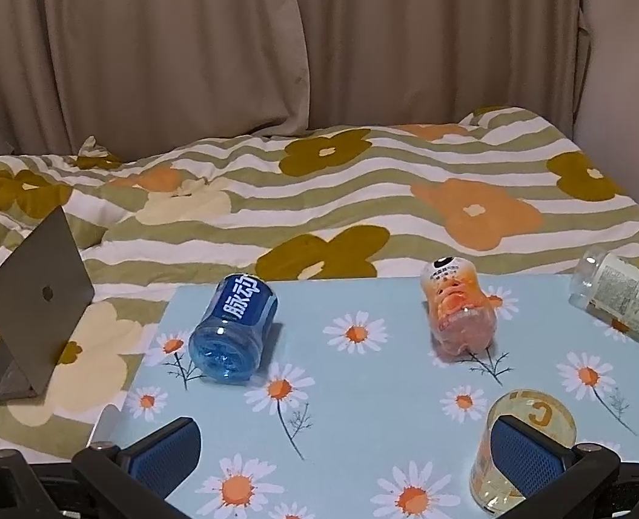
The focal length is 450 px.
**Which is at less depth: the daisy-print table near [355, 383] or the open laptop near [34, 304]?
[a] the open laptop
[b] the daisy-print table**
[b]

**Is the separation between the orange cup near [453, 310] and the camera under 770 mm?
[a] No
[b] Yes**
[b]

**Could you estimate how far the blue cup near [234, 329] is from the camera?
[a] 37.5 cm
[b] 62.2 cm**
[a]

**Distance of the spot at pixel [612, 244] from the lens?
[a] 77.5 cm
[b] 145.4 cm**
[a]

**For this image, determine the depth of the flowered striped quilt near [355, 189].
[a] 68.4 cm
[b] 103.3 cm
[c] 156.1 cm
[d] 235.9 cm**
[b]

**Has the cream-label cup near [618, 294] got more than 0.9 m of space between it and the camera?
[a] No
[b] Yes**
[a]

